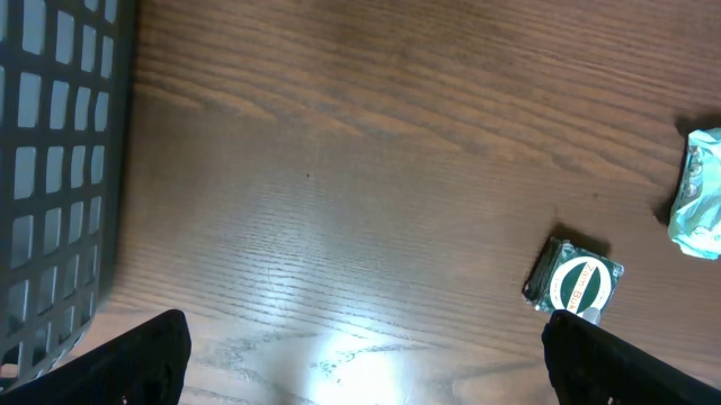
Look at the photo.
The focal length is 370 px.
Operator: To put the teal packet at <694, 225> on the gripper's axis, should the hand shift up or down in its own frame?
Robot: down
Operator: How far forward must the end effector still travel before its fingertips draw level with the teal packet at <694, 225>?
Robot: ~0.210 meters
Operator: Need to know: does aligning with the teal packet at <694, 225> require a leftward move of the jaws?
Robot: nope
